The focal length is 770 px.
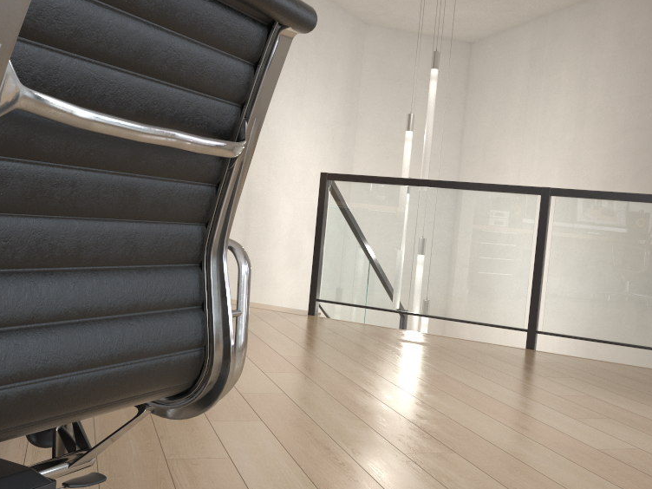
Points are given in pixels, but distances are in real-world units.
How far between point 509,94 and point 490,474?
19.0 feet

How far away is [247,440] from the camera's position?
2.37 meters

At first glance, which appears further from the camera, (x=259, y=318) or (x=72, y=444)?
(x=259, y=318)

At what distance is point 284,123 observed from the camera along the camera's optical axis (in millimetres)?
6655

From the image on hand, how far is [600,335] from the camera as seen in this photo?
14.8 ft

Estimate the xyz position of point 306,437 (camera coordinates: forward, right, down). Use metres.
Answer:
(2.45, -0.06, 0.61)

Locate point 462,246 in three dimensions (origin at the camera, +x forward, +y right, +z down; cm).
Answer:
(491, 88, 1)

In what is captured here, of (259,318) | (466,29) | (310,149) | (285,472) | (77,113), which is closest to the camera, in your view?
(77,113)

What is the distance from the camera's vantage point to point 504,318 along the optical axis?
4.79m

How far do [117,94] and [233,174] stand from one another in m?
0.25

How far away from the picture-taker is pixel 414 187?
199 inches

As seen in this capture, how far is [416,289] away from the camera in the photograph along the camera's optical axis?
505cm

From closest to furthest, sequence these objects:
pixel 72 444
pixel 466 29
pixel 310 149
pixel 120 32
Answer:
pixel 120 32 → pixel 72 444 → pixel 310 149 → pixel 466 29

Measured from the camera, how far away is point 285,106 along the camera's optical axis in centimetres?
664

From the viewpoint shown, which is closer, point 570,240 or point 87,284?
point 87,284

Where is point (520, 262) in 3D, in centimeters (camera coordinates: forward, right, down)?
(474, 121, 11)

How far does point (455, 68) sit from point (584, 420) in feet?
19.3

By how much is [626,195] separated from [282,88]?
3179 millimetres

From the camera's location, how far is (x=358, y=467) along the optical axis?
7.21ft

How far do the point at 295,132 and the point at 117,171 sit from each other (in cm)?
600

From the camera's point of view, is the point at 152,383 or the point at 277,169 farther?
the point at 277,169

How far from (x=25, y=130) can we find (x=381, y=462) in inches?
68.3

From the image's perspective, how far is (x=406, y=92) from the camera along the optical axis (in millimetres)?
8072
